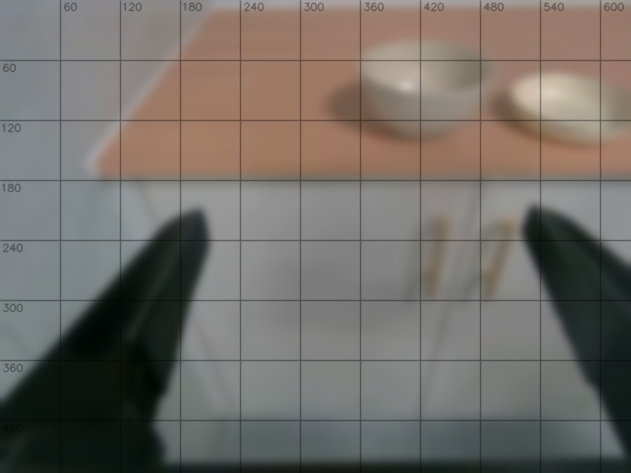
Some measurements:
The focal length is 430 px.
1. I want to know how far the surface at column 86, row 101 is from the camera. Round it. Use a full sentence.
The surface at column 86, row 101 sits 46 cm from the camera.
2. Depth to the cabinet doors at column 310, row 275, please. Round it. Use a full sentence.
The distance between the camera and the cabinet doors at column 310, row 275 comes out to 60 cm.
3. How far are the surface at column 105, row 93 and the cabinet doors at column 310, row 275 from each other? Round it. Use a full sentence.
Taking depth into account, the surface at column 105, row 93 and the cabinet doors at column 310, row 275 are 33 cm apart.
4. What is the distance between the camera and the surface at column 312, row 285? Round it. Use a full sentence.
The surface at column 312, row 285 appears at a camera distance of 62 cm.
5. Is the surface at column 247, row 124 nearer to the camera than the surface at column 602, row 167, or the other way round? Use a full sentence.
Looking at the surface at column 602, row 167 and the surface at column 247, row 124, the camera sits closer to the surface at column 602, row 167.
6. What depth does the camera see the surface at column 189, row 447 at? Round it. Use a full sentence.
The depth of the surface at column 189, row 447 is 77 cm.
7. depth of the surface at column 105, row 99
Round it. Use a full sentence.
From where the picture was taken, the surface at column 105, row 99 is about 50 cm away.
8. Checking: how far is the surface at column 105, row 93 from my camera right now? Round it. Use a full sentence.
The distance between the lens and the surface at column 105, row 93 is 50 cm.
